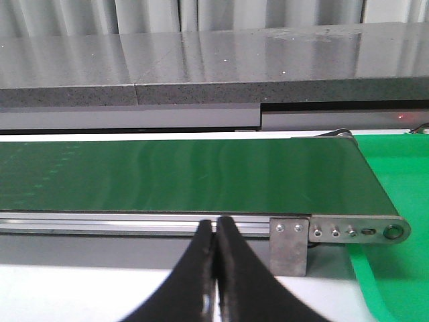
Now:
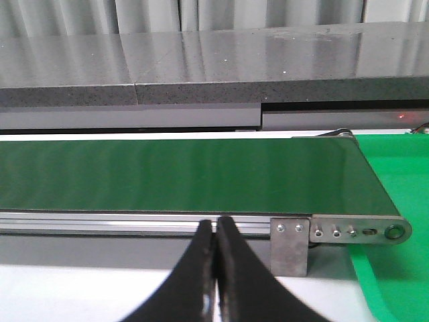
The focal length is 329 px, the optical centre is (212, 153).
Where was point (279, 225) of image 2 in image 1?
[279, 225]
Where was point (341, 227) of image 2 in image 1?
[340, 226]
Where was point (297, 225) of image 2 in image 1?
[297, 225]
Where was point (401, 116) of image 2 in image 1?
[400, 116]
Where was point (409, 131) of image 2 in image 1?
[408, 131]
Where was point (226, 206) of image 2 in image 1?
[226, 206]
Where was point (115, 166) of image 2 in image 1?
[115, 166]
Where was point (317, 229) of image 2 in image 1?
[316, 229]
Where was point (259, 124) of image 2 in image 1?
[258, 124]
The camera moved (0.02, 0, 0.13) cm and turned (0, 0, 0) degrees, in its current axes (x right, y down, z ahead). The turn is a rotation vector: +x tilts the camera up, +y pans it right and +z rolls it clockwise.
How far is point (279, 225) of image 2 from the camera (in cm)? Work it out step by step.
Same point in image 1: (279, 225)
Lens distortion: small
With the camera's turn undone = (279, 225) rotated by (0, 0, 0) degrees = (279, 225)
Parallax in x = 279 - 279 = 0 px, too small to triangulate
Estimated depth ≈ 28.9 cm
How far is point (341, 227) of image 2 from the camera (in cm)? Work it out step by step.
Same point in image 1: (340, 226)
Lens distortion: small
With the camera's turn undone = (340, 226) rotated by (0, 0, 0) degrees = (340, 226)
Parallax in x = 340 - 341 = -1 px, too small to triangulate
Estimated depth ≈ 28.0 cm
